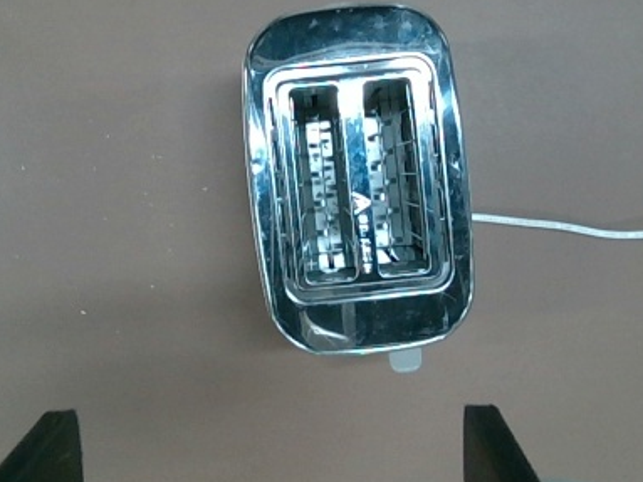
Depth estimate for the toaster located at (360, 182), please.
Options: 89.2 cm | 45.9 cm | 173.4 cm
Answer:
45.9 cm
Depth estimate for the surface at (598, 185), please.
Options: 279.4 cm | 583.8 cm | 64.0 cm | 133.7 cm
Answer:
64.0 cm
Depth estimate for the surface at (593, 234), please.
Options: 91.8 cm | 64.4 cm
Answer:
64.4 cm
